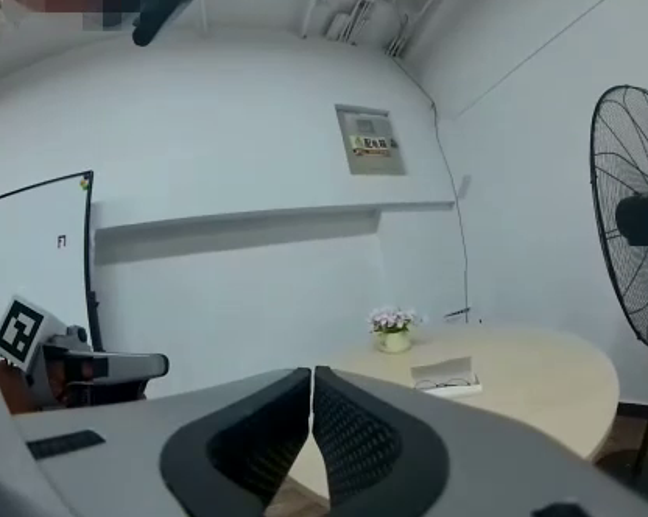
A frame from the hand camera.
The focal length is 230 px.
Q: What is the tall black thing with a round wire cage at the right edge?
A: An electric fan
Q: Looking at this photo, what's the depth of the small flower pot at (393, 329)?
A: 84.5 cm.
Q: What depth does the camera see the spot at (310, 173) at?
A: 130.4 cm.
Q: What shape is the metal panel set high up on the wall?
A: The panel on the wall is rectangular.
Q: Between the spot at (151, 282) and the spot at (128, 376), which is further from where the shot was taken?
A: The spot at (151, 282).
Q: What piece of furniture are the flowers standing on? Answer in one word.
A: Table
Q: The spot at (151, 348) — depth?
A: 106.4 cm.
